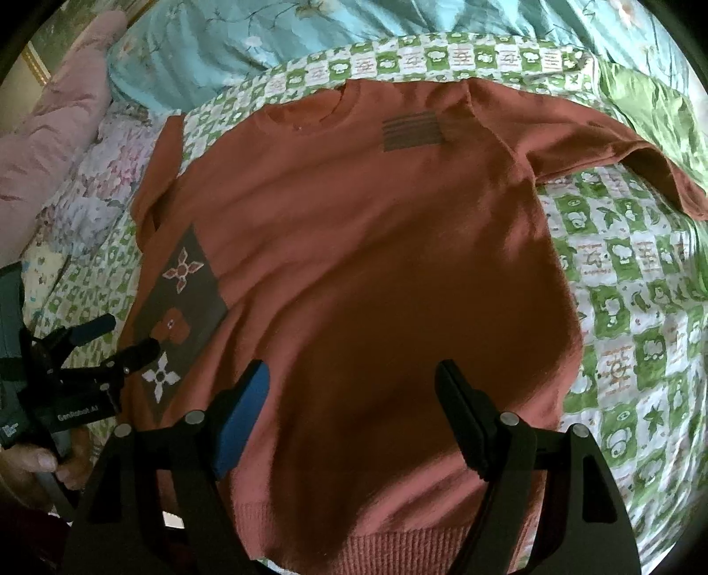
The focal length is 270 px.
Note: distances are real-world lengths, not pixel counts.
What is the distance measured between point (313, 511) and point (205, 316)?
203 mm

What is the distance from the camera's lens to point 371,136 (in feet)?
0.971

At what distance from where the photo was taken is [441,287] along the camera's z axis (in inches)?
7.46

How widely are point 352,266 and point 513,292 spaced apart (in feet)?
0.436

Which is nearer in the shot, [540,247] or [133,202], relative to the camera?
[540,247]

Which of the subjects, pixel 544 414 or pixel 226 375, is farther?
pixel 226 375

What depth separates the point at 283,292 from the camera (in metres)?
0.241

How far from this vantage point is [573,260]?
0.535 feet

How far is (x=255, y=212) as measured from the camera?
0.284m

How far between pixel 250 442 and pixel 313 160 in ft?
1.002

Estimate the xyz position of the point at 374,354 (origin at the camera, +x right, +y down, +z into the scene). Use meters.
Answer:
(0.016, 0.044, 0.186)

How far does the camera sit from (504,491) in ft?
0.141

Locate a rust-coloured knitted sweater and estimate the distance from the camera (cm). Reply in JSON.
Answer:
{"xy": [380, 274], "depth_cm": 21.7}

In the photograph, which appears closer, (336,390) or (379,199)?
(336,390)

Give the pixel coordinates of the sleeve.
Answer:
[628,150]

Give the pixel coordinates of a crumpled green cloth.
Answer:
(654, 102)

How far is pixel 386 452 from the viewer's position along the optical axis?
13.9 cm

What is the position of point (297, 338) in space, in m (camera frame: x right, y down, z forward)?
(-0.044, 0.038, 0.217)

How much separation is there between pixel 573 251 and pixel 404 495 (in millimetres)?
216

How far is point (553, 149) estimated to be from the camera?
0.654ft
